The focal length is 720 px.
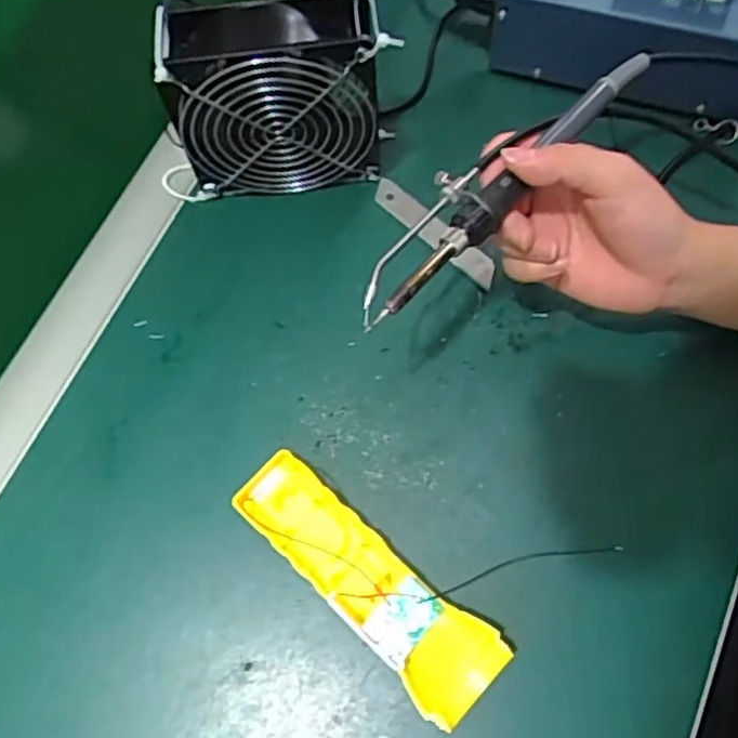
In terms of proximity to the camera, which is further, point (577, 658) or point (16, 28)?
point (16, 28)

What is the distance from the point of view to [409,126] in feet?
1.622

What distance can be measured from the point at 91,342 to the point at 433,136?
26.7 centimetres

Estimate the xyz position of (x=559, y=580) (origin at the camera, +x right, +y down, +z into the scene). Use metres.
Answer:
(0.103, 0.114, 0.387)

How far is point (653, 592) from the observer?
1.249 ft

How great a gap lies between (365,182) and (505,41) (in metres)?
0.129

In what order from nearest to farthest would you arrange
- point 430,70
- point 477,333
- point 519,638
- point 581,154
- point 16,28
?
1. point 581,154
2. point 519,638
3. point 477,333
4. point 430,70
5. point 16,28

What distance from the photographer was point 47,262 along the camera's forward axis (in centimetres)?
141.4

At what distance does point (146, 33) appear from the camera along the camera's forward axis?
4.127 ft

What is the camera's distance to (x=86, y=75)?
1.351 meters

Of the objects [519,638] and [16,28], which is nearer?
[519,638]

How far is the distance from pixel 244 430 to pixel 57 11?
1.083 metres

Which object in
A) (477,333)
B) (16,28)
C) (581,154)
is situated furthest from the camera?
(16,28)

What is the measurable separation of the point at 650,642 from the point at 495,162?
10.27 inches

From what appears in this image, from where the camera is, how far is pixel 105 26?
4.043 ft

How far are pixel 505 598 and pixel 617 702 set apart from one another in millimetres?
74

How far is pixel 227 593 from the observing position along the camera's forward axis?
0.403m

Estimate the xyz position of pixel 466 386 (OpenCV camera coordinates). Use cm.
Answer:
(5.8, 1.1, 42.9)

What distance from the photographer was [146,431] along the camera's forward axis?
17.09 inches

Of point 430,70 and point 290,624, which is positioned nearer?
point 290,624

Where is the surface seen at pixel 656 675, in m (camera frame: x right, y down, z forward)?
(0.148, 0.158, 0.371)

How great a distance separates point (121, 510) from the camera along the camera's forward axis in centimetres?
42.0

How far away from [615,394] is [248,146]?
0.263 m
